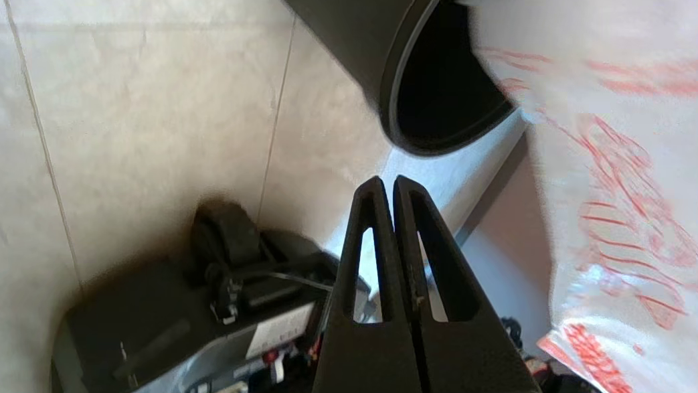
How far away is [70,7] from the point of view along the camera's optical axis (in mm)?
428

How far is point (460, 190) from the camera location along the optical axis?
4.337 feet

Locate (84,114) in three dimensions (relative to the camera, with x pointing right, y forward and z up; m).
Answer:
(-0.307, 0.506, 0.095)

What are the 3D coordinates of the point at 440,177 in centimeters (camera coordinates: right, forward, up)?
(24.6, 117.6, 5.0)

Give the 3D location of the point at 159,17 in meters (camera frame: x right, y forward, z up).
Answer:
(-0.206, 0.479, 0.195)

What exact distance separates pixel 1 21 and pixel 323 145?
0.48 m

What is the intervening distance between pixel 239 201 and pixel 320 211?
217 millimetres

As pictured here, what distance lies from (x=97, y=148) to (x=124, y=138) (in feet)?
0.11

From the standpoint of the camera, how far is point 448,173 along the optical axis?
3.893 ft

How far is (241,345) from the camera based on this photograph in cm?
57.8

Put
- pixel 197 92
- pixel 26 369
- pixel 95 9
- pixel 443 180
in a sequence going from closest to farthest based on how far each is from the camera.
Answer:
pixel 95 9, pixel 197 92, pixel 26 369, pixel 443 180

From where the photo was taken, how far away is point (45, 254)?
60.3cm

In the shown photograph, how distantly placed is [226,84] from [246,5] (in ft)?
0.35

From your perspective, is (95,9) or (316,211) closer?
(95,9)

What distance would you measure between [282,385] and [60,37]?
510 millimetres

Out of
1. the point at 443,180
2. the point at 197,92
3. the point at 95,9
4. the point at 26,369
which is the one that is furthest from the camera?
the point at 443,180

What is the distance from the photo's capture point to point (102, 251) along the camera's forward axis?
2.162 feet

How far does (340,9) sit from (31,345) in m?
0.73

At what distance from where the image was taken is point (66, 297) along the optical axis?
2.226ft

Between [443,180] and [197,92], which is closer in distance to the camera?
[197,92]

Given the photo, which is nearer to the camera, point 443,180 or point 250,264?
point 250,264

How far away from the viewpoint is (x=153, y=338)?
21.42 inches

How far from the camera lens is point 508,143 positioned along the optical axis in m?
1.30
